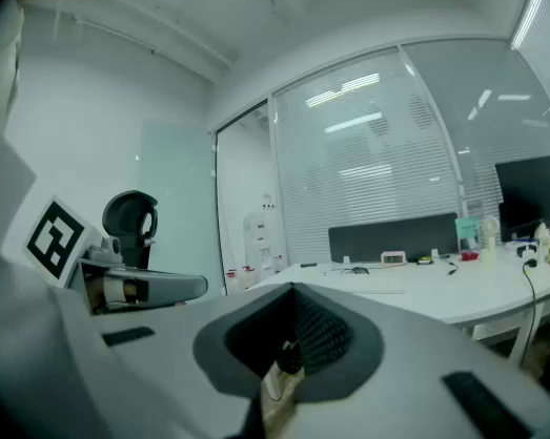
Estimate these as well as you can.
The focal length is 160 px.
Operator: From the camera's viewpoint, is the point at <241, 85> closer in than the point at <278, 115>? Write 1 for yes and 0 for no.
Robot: 0
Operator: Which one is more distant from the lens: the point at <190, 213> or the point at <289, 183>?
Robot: The point at <190, 213>.
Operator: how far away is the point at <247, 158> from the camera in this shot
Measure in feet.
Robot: 8.9 feet.
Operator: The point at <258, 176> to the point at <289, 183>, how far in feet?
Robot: 5.6 feet.
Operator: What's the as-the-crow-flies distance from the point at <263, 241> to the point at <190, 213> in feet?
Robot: 3.7 feet.
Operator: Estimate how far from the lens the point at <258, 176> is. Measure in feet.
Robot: 9.3 feet.
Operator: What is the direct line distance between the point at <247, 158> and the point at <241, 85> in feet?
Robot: 4.1 feet.
